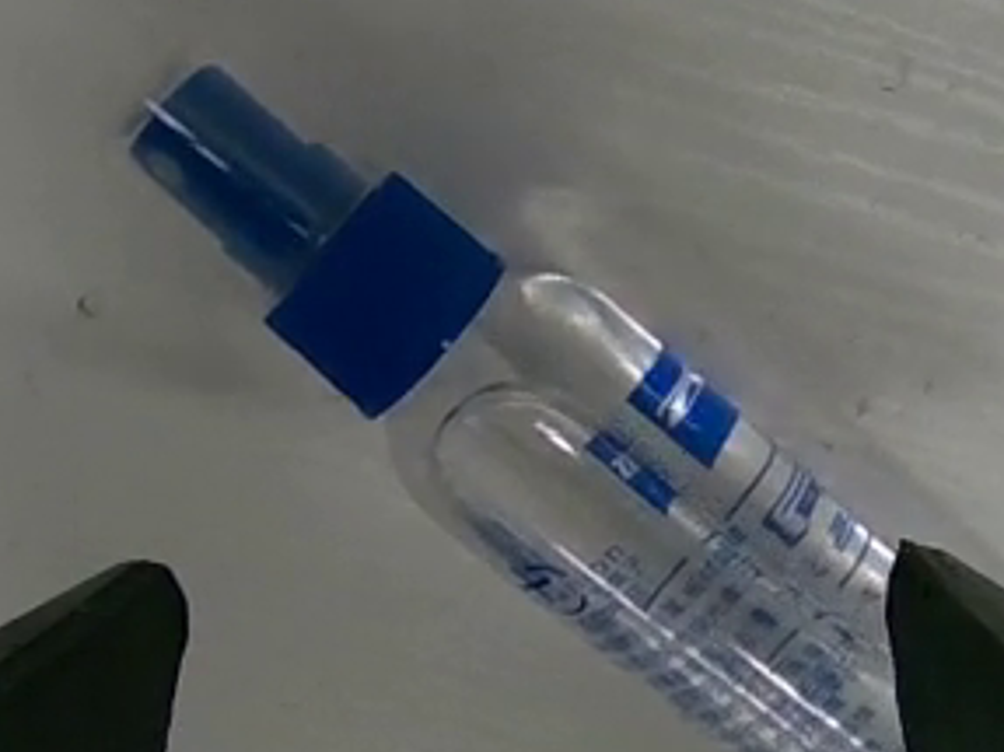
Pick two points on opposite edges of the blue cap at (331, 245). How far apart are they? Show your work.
Actual span ≈ 3.9 cm
Endpoints: (167, 96), (444, 347)
Span in the image = sqrt((444 - 167)^2 + (347 - 96)^2) = 374 px
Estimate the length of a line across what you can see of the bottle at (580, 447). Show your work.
Actual span ≈ 3.2 cm
Endpoints: (488, 559), (664, 346)
Span in the image = sqrt((664 - 488)^2 + (559 - 346)^2) = 276 px
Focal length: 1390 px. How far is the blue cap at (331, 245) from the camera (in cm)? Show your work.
Depth = focal length * actual span / span in the image = 1390 * 3.9 / 374 = 14.5 cm
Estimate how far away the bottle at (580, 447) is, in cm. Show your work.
Depth = focal length * actual span / span in the image = 1390 * 3.2 / 276 = 16.1 cm
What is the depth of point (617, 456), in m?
0.154
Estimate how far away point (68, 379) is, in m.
0.177
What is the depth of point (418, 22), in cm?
15.6
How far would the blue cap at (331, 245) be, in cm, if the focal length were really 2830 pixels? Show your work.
Depth = focal length * actual span / span in the image = 2830 * 3.9 / 374 = 29.5 cm
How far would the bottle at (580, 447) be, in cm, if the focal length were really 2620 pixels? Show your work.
Depth = focal length * actual span / span in the image = 2620 * 3.2 / 276 = 30.4 cm
